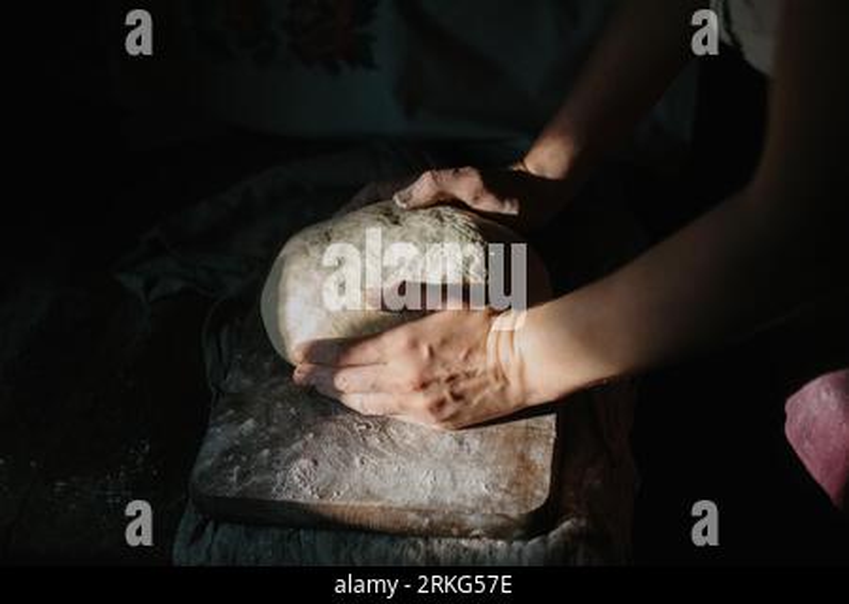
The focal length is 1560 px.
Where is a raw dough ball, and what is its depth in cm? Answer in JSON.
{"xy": [395, 225], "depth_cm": 121.5}
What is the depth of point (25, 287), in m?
1.394
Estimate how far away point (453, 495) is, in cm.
110.2
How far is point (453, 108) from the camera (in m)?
1.492
